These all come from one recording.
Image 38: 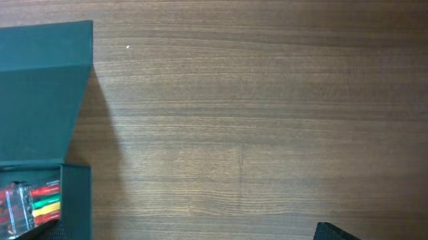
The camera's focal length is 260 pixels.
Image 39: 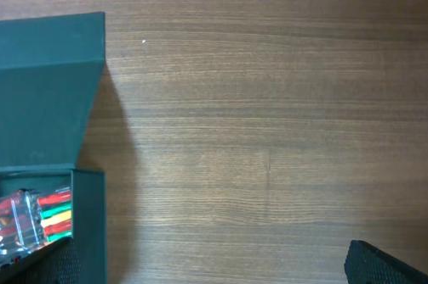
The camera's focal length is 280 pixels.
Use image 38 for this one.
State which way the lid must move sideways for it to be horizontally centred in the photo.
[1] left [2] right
2
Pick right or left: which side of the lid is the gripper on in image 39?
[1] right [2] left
1
